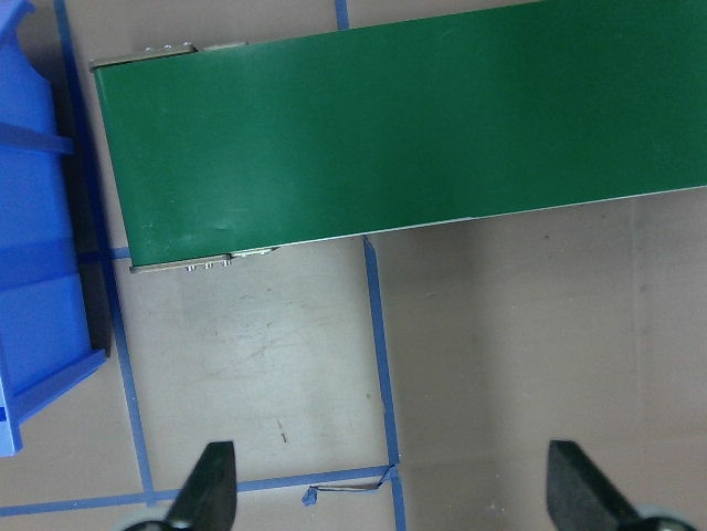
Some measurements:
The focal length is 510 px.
Input: Would you say the blue bin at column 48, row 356 is less than 70 centimetres from the gripper's fingertips?
(a) Yes
(b) No
Output: a
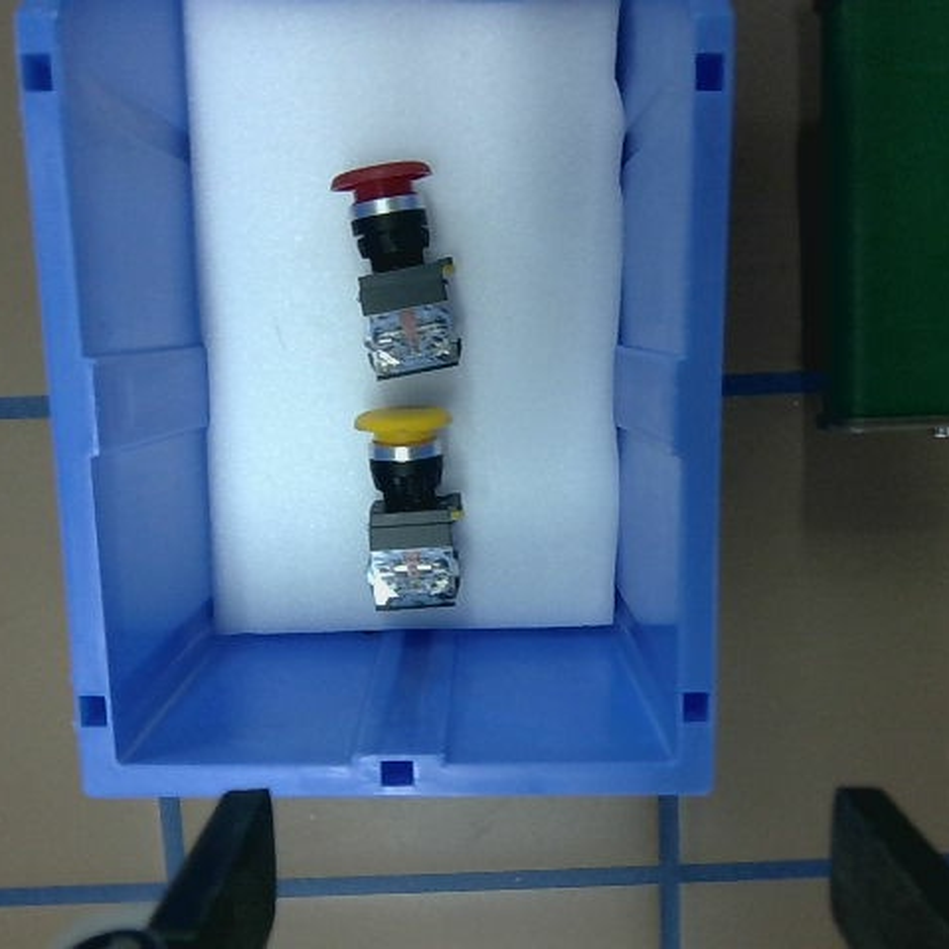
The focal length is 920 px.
Input: Would you say the blue bin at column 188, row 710 is less than 9.9 centimetres from the gripper's fingertips?
(a) No
(b) Yes
Output: a
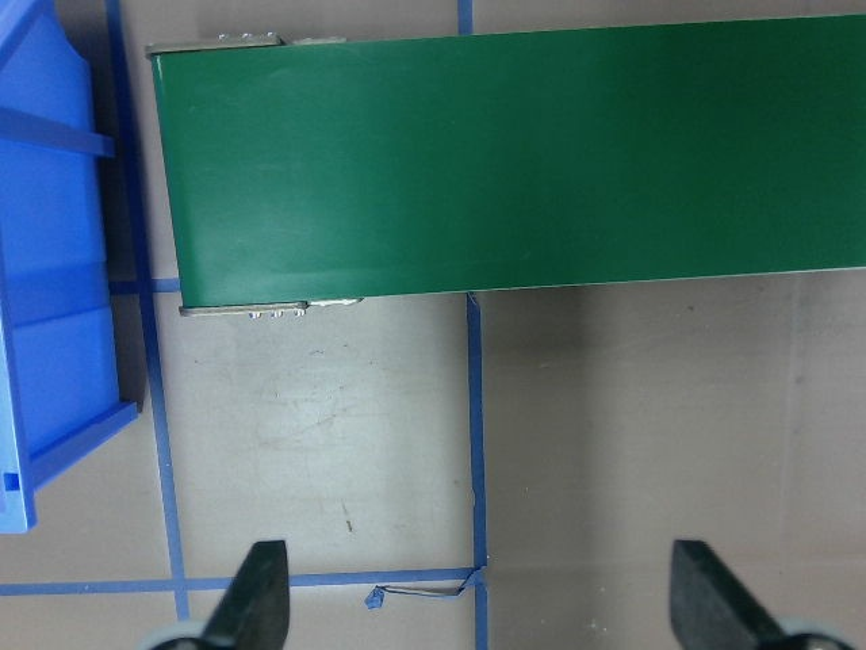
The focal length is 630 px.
Input: Would you say the blue bin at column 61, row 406 is less than 16 centimetres from the gripper's fingertips?
(a) No
(b) Yes
Output: a
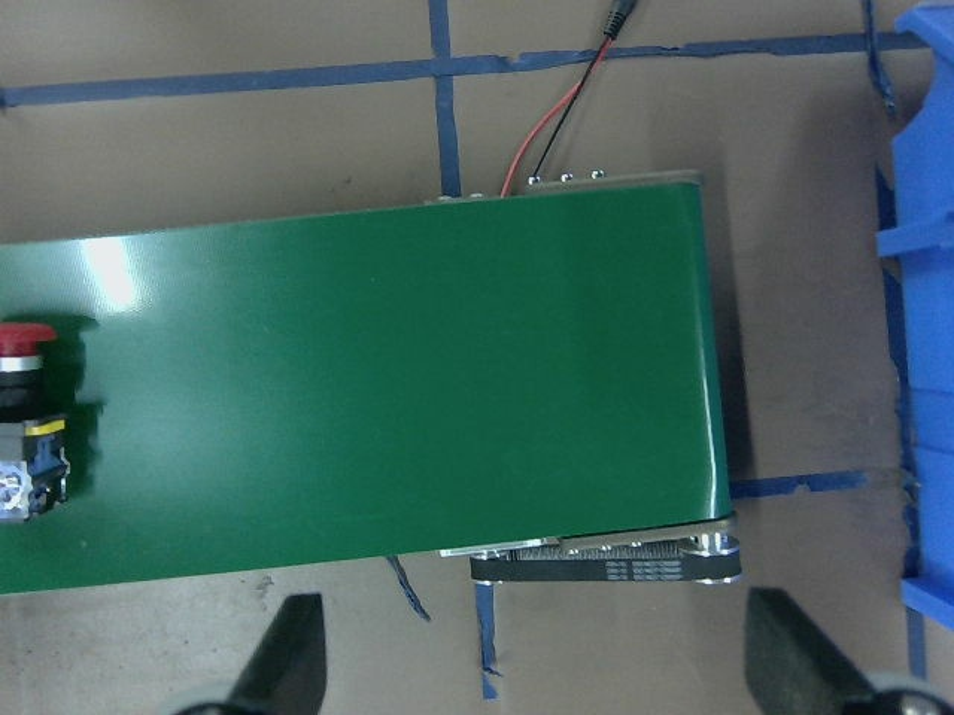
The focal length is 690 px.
Input: Would you say the blue bin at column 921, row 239 is less than 10 centimetres from the gripper's fingertips?
(a) Yes
(b) No
Output: b
